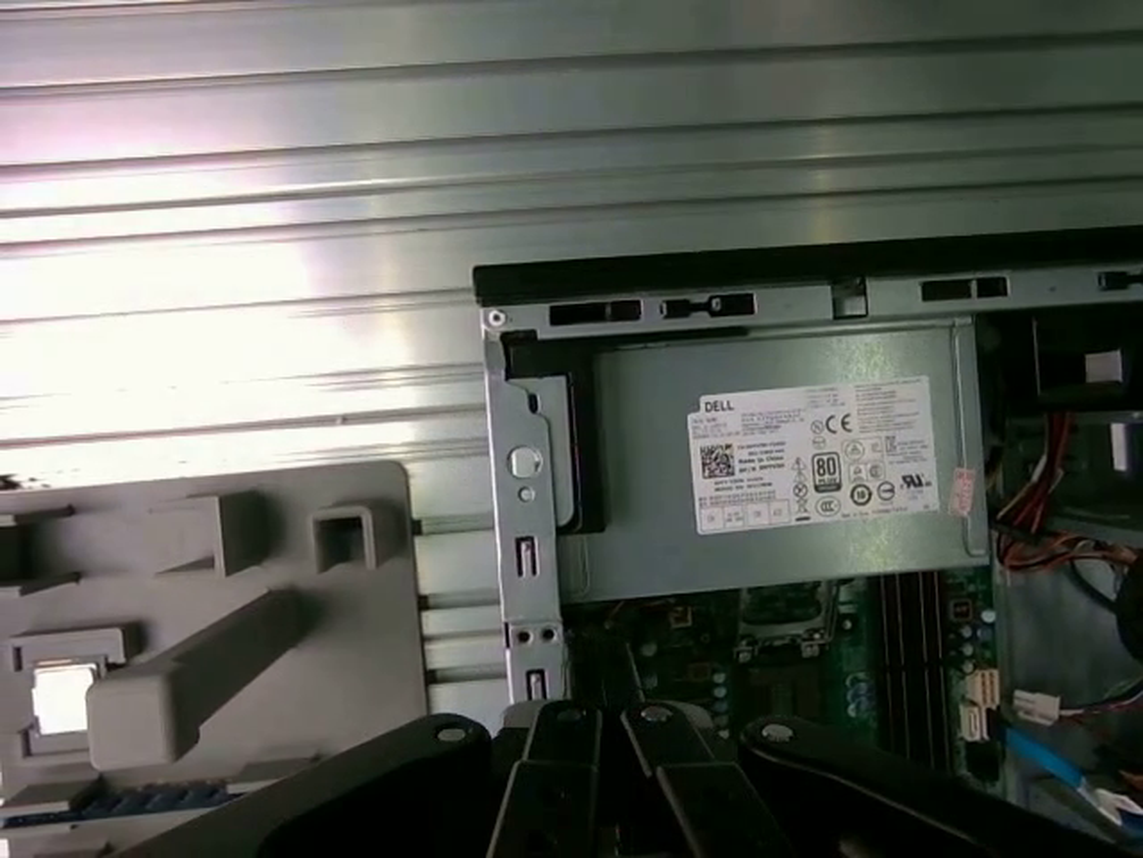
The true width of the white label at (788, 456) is 0.04m.
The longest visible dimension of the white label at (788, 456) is 0.08m.
